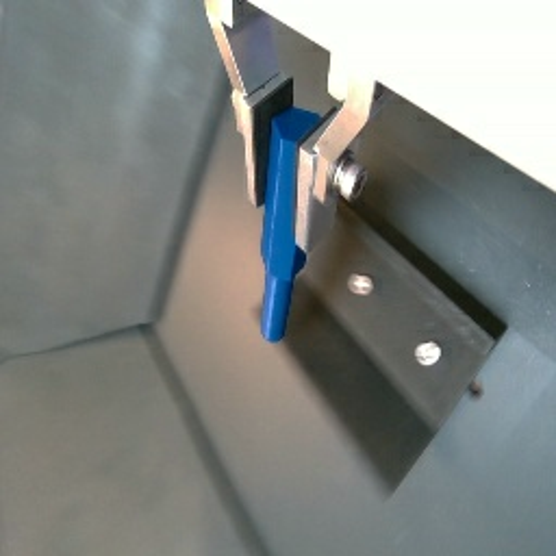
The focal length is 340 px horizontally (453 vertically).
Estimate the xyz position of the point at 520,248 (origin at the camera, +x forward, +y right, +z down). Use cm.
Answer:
(17.3, 12.8, -1.1)

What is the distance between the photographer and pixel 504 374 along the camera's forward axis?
0.178 m

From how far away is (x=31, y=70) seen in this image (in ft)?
1.029

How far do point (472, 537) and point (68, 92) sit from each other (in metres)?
0.411

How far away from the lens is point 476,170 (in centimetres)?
18.5

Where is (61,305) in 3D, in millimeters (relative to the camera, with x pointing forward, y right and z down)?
(392, -245, 24)

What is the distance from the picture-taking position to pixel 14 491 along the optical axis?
0.340 meters

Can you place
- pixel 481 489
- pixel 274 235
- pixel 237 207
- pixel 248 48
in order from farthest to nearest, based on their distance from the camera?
pixel 237 207 > pixel 481 489 > pixel 274 235 > pixel 248 48

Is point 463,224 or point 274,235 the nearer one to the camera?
point 274,235

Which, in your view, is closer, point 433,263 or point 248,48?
point 248,48

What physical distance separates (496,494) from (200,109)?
0.311m

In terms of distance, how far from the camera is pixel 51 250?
37.1 centimetres

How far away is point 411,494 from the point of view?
21.0 cm

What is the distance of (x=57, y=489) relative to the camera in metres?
0.336

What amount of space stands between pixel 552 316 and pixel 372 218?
10.3 centimetres

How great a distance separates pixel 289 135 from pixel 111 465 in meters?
0.322

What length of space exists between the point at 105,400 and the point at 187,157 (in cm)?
22.0

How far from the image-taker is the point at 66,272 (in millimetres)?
379

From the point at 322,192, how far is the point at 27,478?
0.392 meters

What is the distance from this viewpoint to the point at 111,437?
35.3 cm

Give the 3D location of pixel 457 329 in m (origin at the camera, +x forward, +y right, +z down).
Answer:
(0.149, 0.082, 0.017)

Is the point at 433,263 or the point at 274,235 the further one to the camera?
the point at 433,263

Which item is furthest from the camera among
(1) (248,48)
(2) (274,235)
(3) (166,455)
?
(3) (166,455)
